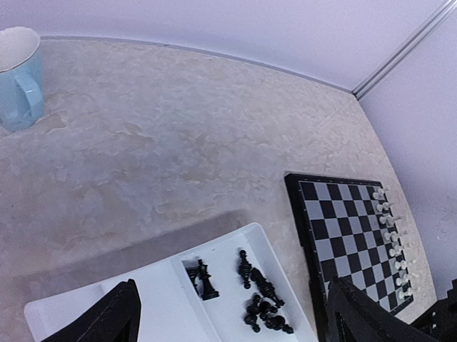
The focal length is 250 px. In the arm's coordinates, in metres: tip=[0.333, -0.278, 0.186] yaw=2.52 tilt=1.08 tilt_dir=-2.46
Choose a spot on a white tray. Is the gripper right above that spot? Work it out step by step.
White tray: at (175, 315)
Spot straight below the gripper: (157, 304)
Gap right in the image ≈ 0.019 m
Gap up in the image ≈ -0.011 m
Image right, in the arm's axes = (cos(yaw), sin(yaw)) = (cos(2.52), sin(2.52)) = (-0.813, 0.582)
Image up, in the arm's axes = (-sin(yaw), cos(yaw)) = (-0.582, -0.813)
Move = gap right * image right + gap up * image up = 0.019 * (-0.813, 0.582) + (-0.011) * (-0.582, -0.813) = (-0.009, 0.020) m
Goal = tip + move = (0.333, -0.278) + (-0.009, 0.020) = (0.324, -0.258) m
Distance to move = sqrt((-0.009)^2 + 0.020^2) = 0.022 m
Lined up (within 0.02 m)? 0.022 >= 0.02, so no
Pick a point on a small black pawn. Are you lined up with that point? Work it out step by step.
Small black pawn: at (210, 293)
Spot straight below the gripper: (157, 304)
Gap right in the image ≈ 0.053 m
Gap up in the image ≈ 0.015 m
Image right, in the arm's axes = (cos(yaw), sin(yaw)) = (cos(2.52), sin(2.52)) = (-0.813, 0.582)
Image up, in the arm's axes = (-sin(yaw), cos(yaw)) = (-0.582, -0.813)
Move = gap right * image right + gap up * image up = 0.053 * (-0.813, 0.582) + 0.015 * (-0.582, -0.813) = (-0.052, 0.019) m
Goal = tip + move = (0.333, -0.278) + (-0.052, 0.019) = (0.281, -0.259) m
Distance to move = sqrt((-0.052)^2 + 0.019^2) = 0.055 m
Lined up (within 0.02 m)? 0.055 >= 0.02, so no
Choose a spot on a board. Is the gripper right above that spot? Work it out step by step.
Board: at (340, 229)
Spot straight below the gripper: (157, 304)
Gap right in the image ≈ 0.270 m
Gap up in the image ≈ 0.109 m
Image right, in the arm's axes = (cos(yaw), sin(yaw)) = (cos(2.52), sin(2.52)) = (-0.813, 0.582)
Image up, in the arm's axes = (-sin(yaw), cos(yaw)) = (-0.582, -0.813)
Move = gap right * image right + gap up * image up = 0.270 * (-0.813, 0.582) + 0.109 * (-0.582, -0.813) = (-0.283, 0.069) m
Goal = tip + move = (0.333, -0.278) + (-0.283, 0.069) = (0.050, -0.209) m
Distance to move = sqrt((-0.283)^2 + 0.069^2) = 0.291 m
Lined up (within 0.02 m)? 0.291 >= 0.02, so no
